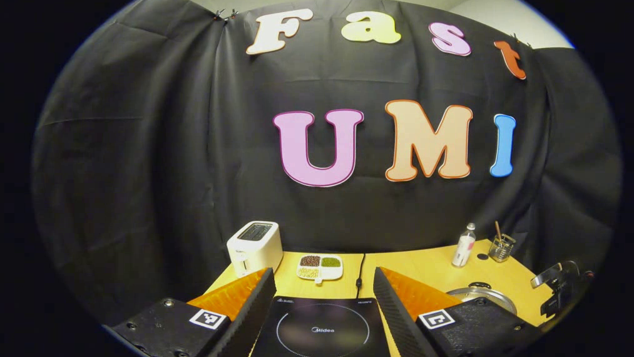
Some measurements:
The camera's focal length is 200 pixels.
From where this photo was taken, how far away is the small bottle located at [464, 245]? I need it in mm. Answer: 496 millimetres.
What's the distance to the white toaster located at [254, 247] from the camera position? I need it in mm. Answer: 513 millimetres.
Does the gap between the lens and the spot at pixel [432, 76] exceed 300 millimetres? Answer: Yes.
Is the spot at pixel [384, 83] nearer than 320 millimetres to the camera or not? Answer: No.
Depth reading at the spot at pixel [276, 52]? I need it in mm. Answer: 639 millimetres.
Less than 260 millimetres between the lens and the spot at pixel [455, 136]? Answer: No.
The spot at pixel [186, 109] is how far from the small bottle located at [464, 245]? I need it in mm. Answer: 1193 millimetres.
